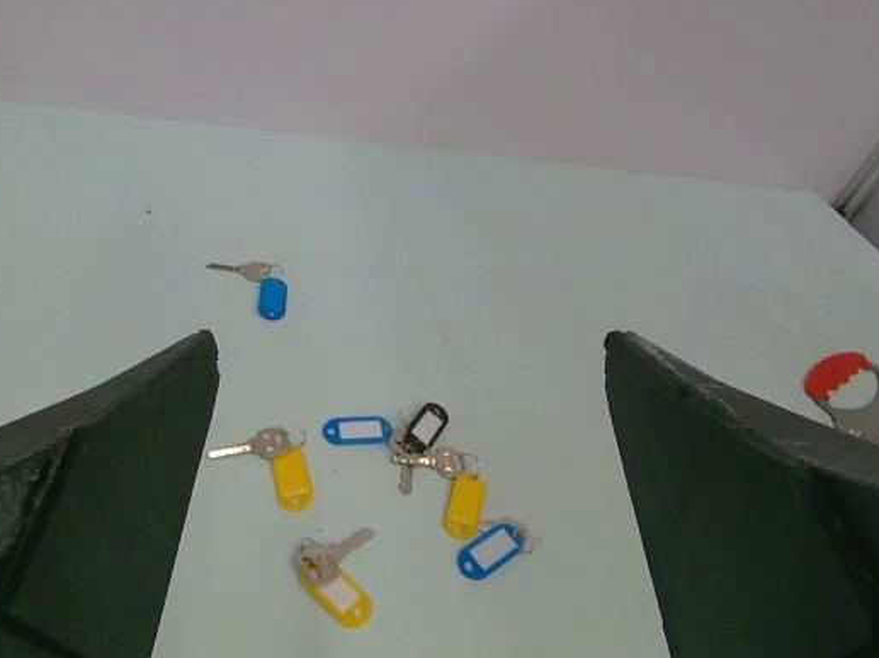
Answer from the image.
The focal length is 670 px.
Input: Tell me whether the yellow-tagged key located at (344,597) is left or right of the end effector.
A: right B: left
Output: B: left
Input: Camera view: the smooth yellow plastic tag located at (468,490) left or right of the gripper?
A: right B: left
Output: A: right
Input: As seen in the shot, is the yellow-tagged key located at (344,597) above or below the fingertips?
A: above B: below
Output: B: below
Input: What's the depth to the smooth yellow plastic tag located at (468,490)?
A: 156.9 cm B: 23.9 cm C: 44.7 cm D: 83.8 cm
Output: C: 44.7 cm
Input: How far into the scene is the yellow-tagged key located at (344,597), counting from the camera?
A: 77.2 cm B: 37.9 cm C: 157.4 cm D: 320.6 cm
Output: B: 37.9 cm
